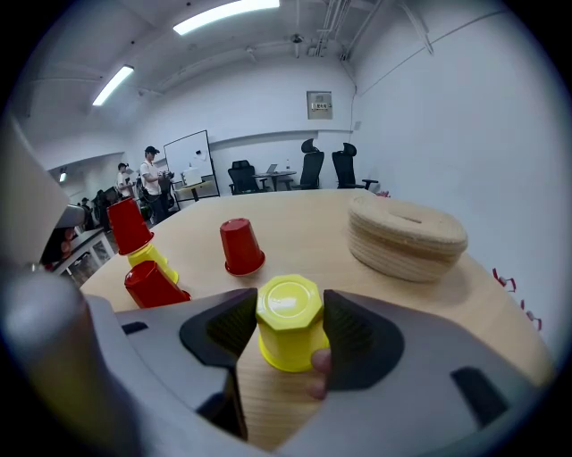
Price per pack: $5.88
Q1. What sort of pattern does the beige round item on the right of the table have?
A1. Coiled, rope-like bands

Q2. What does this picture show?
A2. A gripper holds a yellow cup over a light wooden table, with red cups, another yellow cup and a round woven-looking item nearby.

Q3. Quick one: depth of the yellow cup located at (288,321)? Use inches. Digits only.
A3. 2.9

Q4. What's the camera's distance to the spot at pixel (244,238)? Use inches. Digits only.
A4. 7.5

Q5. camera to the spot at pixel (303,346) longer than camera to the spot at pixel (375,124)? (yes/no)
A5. No.

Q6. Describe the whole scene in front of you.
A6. Your gripper is closed around an upside-down yellow cup at a pale wooden table, where there are also red cups, another yellow cup and a beige coiled item. Behind the table is a white-walled room with dark office chairs, a whiteboard and ceiling lights. Two people in white tops and dark caps stand in the background on the left.

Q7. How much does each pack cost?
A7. Each pack costs $5.88.

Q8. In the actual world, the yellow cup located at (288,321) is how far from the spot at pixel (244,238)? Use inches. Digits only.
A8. 5.5

